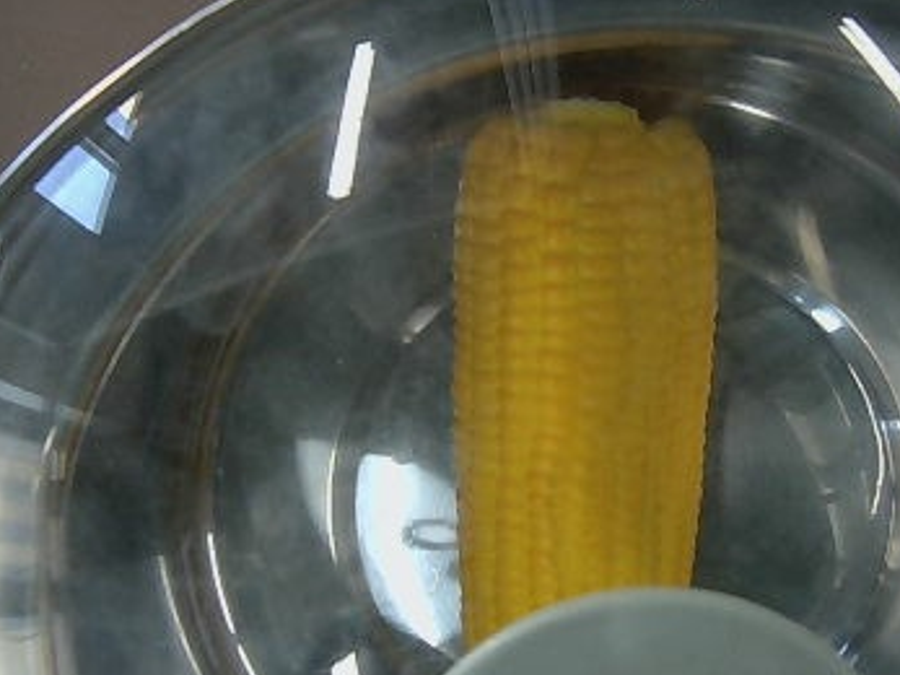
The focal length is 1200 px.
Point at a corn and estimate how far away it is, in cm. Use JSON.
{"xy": [584, 229], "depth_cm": 21.4}
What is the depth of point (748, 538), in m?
0.294
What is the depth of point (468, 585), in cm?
24.4
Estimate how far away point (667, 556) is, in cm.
23.5
